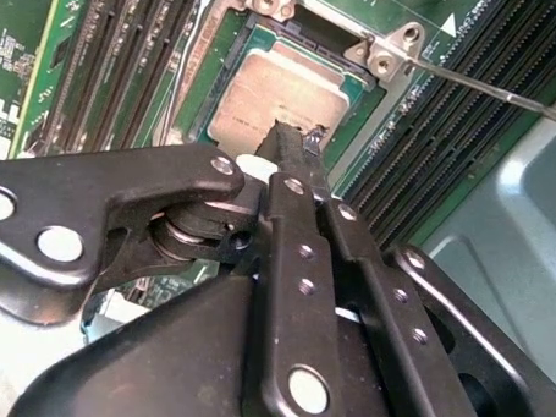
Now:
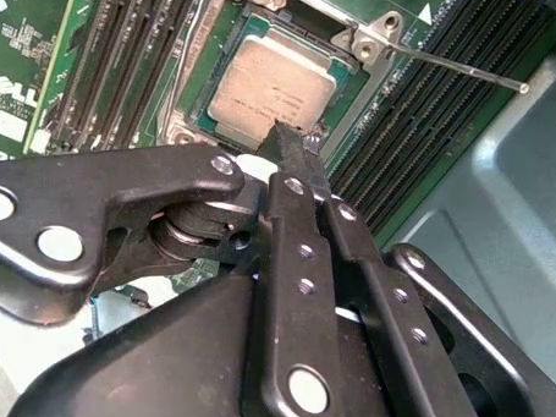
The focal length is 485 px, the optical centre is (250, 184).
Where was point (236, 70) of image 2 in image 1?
[239, 87]
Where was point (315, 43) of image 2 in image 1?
[327, 57]
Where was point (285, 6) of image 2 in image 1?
[293, 17]
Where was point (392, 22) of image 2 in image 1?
[412, 34]
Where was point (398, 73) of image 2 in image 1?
[418, 90]
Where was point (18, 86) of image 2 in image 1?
[0, 102]
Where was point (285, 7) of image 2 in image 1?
[293, 18]
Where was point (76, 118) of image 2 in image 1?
[64, 136]
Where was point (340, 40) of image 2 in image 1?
[354, 54]
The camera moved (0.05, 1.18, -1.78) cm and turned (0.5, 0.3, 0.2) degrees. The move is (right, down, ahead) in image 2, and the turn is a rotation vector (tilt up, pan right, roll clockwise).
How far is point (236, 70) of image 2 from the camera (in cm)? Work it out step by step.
Match in image 1: (239, 87)
Lens distortion: small
With the camera's turn undone = (239, 87) rotated by (-0.5, -0.3, -0.2) degrees = (236, 91)
Disparity in y = 91 − 70 = 21 px
Pixels from centre = 91 − 184 = -93 px
Depth = (focal length × move down − pixels from centre × move ahead) / disparity = (485 × 1.18 − (-93) × (-1.78)) / 21 = (572.3 − 165.54) / 21 = 406.76 / 21 = 19.4 cm
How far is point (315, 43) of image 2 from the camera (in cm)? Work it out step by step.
Match in image 1: (327, 57)
Lens distortion: small
With the camera's turn undone = (327, 57) rotated by (-0.5, -0.3, -0.2) degrees = (324, 61)
Disparity in y = 61 − 43 = 18 px
Pixels from centre = 61 − 184 = -123 px
Depth = (focal length × move down − pixels from centre × move ahead) / disparity = (485 × 1.18 − (-123) × (-1.78)) / 18 = (572.3 − 218.94) / 18 = 353.36 / 18 = 19.6 cm
